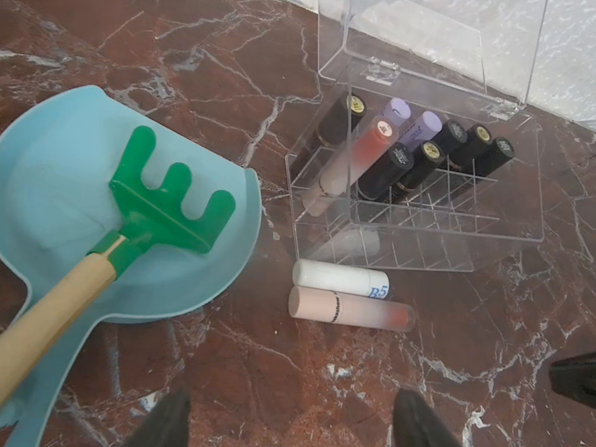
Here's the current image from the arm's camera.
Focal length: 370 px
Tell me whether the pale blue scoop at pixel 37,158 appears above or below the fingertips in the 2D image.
above
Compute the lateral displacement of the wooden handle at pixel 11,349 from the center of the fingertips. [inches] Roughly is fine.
4 in left
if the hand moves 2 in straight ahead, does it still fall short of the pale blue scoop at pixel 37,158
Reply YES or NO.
YES
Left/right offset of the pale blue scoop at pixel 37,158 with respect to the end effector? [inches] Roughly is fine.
6 in left
